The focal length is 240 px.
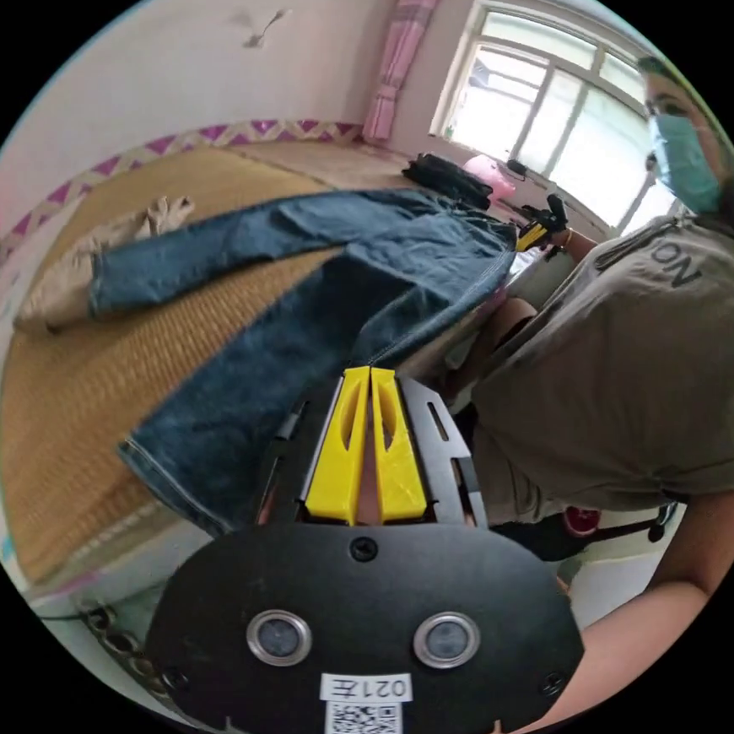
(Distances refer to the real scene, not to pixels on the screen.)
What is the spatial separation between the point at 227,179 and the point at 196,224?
59.7cm

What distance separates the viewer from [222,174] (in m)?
0.80

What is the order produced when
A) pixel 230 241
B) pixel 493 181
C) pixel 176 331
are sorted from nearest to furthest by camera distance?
1. pixel 176 331
2. pixel 230 241
3. pixel 493 181

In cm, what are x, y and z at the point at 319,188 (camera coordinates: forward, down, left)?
(77.7, -70.3, 19.0)

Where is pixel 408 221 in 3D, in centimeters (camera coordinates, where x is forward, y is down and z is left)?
(66.3, -45.7, -13.0)

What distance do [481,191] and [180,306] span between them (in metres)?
1.55

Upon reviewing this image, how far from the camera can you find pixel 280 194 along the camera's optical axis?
0.69 meters

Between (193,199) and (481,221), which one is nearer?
(193,199)

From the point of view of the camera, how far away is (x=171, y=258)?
37.3cm

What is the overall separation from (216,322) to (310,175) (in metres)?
0.96

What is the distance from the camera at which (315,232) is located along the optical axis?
1.735 ft

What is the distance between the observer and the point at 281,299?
39.0 centimetres

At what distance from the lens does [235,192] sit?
66.6 cm

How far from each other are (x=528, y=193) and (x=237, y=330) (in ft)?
8.32

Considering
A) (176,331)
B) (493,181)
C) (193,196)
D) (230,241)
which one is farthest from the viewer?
(493,181)

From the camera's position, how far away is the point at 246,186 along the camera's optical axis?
2.347 feet

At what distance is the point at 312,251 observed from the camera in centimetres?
49.4

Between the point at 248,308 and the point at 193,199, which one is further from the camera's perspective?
the point at 193,199

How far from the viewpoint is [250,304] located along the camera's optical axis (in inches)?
14.84

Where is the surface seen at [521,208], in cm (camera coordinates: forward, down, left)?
(159.9, -143.1, -139.5)

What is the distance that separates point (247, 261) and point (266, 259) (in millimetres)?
40

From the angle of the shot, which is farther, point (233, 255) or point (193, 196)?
point (193, 196)

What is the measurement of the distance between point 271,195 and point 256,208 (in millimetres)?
209
